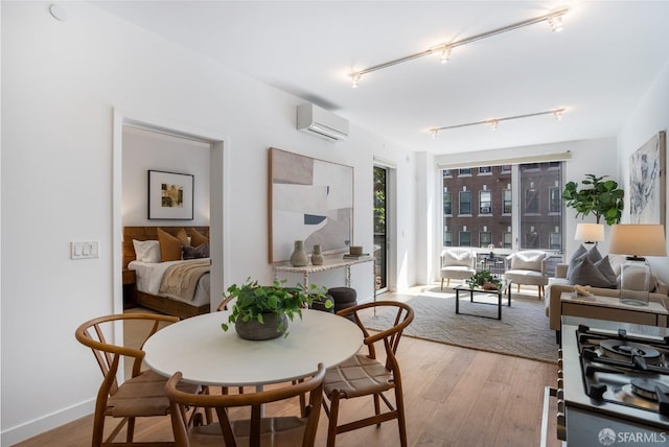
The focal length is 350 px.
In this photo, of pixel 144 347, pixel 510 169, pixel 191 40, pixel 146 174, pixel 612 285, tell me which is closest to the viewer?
pixel 144 347

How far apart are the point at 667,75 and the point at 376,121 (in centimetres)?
291

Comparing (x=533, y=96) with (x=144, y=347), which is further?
(x=533, y=96)

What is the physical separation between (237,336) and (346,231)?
3.19 m

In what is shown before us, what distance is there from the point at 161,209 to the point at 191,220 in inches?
22.3

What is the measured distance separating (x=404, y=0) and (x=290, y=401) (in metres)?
2.77

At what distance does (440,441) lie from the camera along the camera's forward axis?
2051 millimetres

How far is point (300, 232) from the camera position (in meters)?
3.93

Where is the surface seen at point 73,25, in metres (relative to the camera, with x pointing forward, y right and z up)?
(2.17, -1.60, 1.22)

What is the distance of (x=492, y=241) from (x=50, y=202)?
6830 millimetres

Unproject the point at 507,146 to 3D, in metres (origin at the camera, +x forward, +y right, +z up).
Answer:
(6.52, 3.19, 1.42)

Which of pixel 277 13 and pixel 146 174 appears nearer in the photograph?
pixel 277 13

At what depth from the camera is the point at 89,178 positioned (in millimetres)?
2250

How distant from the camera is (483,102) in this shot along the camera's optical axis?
13.4 feet

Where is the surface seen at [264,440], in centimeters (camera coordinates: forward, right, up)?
(132, -26, -81)

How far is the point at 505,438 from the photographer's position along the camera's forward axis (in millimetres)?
2066

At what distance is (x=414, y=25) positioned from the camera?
2.46 metres

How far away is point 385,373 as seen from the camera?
1846 mm

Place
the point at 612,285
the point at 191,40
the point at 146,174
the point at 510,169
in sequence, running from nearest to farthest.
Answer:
the point at 191,40, the point at 612,285, the point at 146,174, the point at 510,169

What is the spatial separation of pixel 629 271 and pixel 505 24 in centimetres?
238

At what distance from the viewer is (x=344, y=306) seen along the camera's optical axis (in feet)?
12.8

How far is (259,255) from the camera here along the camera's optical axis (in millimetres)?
3443

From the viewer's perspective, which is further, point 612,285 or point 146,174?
point 146,174
